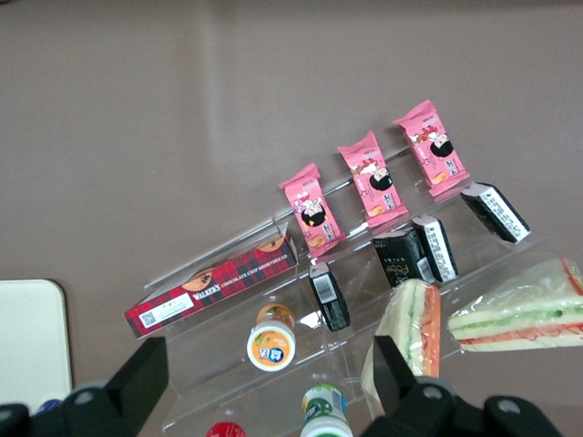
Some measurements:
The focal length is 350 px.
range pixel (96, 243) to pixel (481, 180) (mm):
624
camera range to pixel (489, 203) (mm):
406
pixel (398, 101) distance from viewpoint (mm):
537
